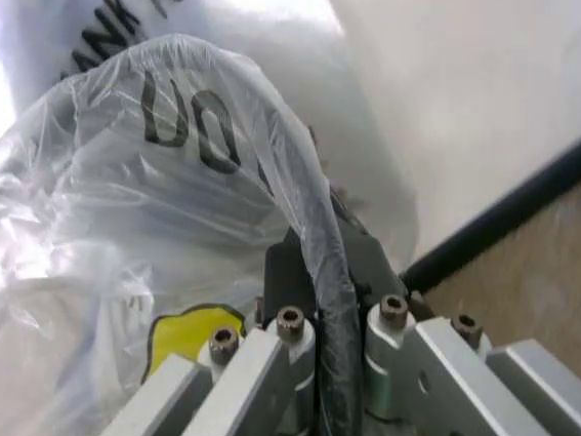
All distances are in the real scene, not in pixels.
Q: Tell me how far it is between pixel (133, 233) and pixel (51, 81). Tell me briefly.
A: 159 millimetres or so.
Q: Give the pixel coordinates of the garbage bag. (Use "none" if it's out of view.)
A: (159, 187)
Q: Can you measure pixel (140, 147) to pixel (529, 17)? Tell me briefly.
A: Somewhere around 375 millimetres.
